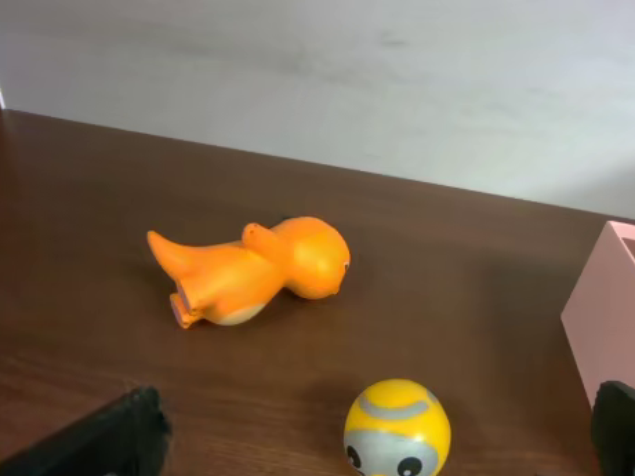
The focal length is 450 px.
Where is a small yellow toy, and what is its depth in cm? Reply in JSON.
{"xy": [231, 276], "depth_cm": 30.4}
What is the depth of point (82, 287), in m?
0.348
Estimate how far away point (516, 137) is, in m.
0.586
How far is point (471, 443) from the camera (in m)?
0.284
